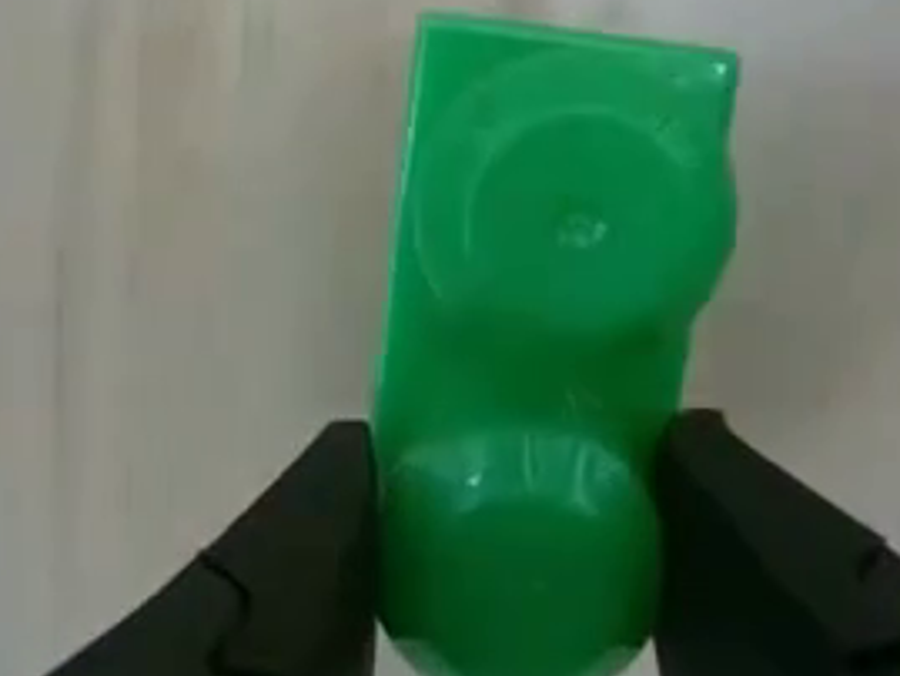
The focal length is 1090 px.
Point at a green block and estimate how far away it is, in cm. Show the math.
Pixel: (563, 332)
Endpoints: (381, 349), (680, 384)
Size in pixels = sqrt((680 - 381)^2 + (384 - 349)^2) = 301 px
Actual size ≈ 2.7 cm
Distance from the camera = focal length * actual size / size in pixels = 1090 * 2.7 / 301 = 9.8 cm
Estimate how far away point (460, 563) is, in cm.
9.2
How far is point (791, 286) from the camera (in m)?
0.135
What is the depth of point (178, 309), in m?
0.132
